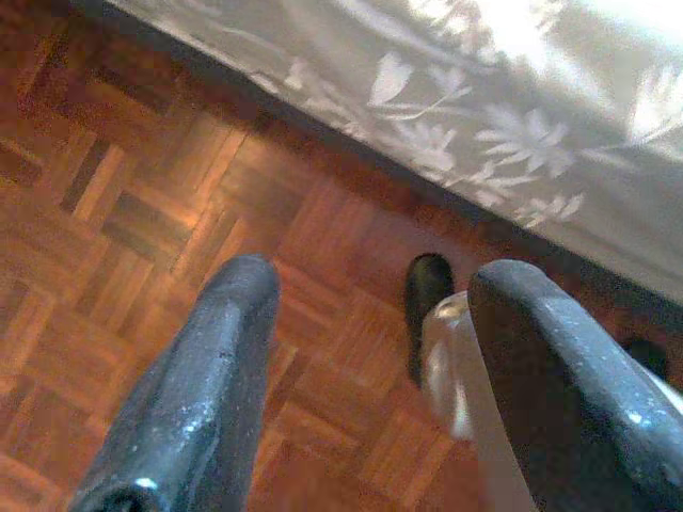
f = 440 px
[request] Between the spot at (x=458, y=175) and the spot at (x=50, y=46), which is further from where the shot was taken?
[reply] The spot at (x=50, y=46) is farther.
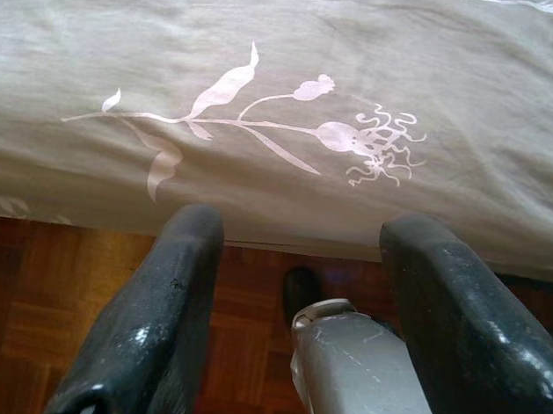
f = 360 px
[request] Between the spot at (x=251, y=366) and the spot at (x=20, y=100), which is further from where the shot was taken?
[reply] The spot at (x=251, y=366) is farther.
